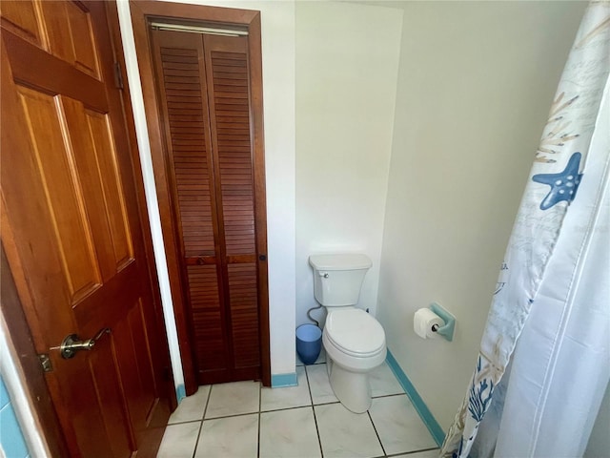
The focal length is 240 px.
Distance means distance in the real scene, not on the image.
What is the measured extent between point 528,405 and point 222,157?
1.53 m

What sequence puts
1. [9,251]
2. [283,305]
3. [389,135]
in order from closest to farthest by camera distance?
1. [9,251]
2. [283,305]
3. [389,135]

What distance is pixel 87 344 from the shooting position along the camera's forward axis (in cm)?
72

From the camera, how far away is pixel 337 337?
1.42 m

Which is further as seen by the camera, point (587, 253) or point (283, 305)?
point (283, 305)

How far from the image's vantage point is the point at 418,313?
1311mm

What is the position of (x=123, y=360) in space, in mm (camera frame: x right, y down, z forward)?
(-729, 526, 972)

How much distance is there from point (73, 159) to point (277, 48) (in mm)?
951

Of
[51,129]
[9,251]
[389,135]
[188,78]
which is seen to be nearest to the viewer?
[9,251]

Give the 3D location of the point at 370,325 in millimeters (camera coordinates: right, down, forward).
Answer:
(407, 603, 1508)

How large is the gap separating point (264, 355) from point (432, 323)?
1.02 meters

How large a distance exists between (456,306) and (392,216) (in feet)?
2.47

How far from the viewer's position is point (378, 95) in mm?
1665

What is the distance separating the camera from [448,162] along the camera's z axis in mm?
1224

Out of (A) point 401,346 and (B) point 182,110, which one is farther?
(A) point 401,346

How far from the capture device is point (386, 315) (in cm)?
188

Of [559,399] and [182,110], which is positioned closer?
[559,399]

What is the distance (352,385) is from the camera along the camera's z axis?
4.79ft

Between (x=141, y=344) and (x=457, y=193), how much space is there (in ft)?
5.43

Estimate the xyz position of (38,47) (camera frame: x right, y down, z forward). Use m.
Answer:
(-0.70, -0.48, 0.63)

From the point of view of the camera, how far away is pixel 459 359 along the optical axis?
1.17m

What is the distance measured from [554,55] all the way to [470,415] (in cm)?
124

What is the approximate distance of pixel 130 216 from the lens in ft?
3.41
